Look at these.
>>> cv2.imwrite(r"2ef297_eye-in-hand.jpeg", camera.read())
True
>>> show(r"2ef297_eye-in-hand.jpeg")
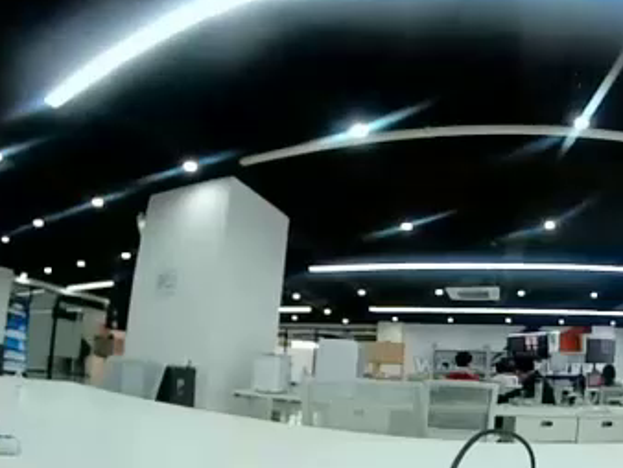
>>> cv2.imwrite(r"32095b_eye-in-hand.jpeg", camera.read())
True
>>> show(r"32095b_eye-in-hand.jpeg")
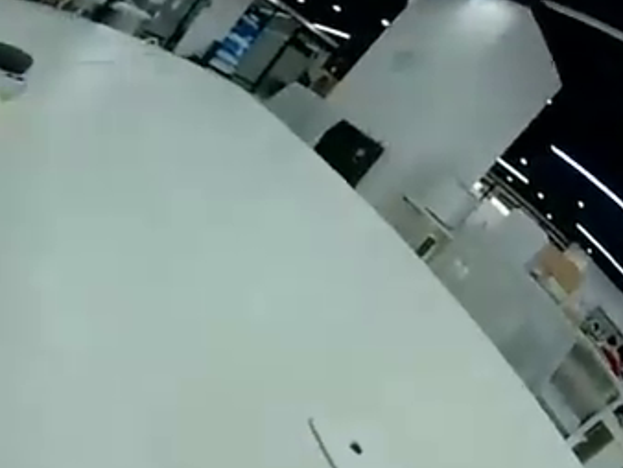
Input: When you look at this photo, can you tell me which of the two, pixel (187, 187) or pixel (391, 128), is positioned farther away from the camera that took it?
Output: pixel (391, 128)
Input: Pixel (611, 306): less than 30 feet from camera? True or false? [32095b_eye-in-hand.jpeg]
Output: true
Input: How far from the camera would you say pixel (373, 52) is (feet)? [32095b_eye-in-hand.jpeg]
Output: approx. 9.9 feet
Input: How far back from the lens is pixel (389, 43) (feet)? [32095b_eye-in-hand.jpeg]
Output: approx. 9.6 feet
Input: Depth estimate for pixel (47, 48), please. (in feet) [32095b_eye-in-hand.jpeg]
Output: approx. 1.9 feet
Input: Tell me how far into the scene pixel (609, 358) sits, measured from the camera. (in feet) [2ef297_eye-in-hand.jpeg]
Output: approx. 12.9 feet
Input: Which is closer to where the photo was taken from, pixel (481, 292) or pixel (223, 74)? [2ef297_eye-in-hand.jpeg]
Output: pixel (223, 74)
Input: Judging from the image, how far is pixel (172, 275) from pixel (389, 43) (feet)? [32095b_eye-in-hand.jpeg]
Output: approx. 10.5 feet
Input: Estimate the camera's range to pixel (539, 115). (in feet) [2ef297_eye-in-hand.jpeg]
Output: approx. 8.7 feet
